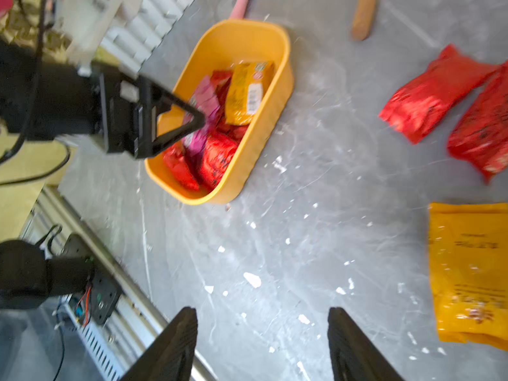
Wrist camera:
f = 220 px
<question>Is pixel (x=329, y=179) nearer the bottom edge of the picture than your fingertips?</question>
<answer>No.</answer>
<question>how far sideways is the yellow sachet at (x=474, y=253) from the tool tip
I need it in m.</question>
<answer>Close to 0.181m to the right.</answer>
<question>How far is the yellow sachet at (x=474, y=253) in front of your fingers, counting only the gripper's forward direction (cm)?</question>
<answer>8.2cm from the fingertips.</answer>
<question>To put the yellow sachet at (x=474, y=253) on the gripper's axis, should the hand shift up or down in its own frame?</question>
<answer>It's down in the gripper's frame.</answer>
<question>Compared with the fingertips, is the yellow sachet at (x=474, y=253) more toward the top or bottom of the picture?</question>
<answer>The yellow sachet at (x=474, y=253) is closer to the top edge than the fingertips.</answer>
